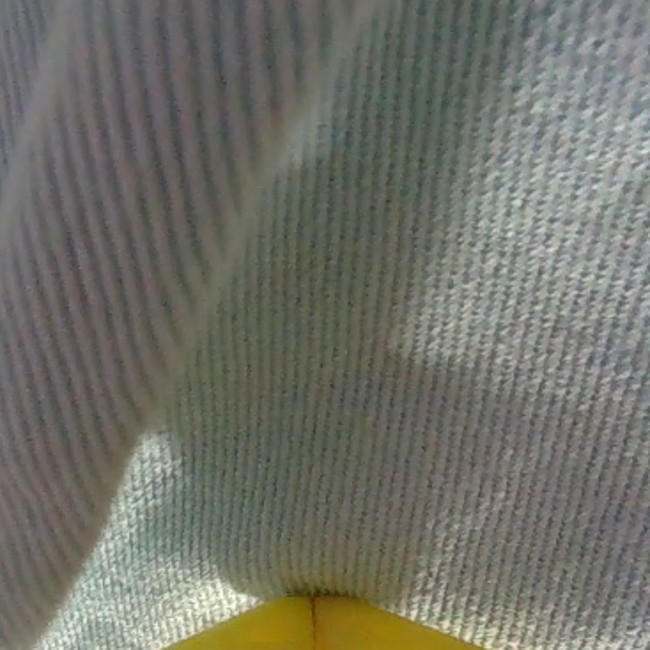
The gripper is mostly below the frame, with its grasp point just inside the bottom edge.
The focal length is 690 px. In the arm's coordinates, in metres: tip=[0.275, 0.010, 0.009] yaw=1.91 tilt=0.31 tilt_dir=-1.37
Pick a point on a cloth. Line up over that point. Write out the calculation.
Cloth: at (532, 250)
Going straight down, the gripper lands at: (319, 627)
Error right in the image ≈ 0.023 m
Error up in the image ≈ 0.052 m
Image right, in the arm's axes = (cos(yaw), sin(yaw)) = (cos(1.91), sin(1.91)) = (-0.333, 0.943)
Image up, in the arm's axes = (-sin(yaw), cos(yaw)) = (-0.943, -0.333)
Move = error right × image right + error up × image up = 0.023 × (-0.333, 0.943) + 0.052 × (-0.943, -0.333) = (-0.057, 0.004) m
Target = tip + move = (0.275, 0.010) + (-0.057, 0.004) = (0.218, 0.014) m
Length of the move = √((-0.057)² + 0.004²) = 0.057 m
Lined up before the move (within 0.02 m)? 0.057 ≥ 0.02, so no
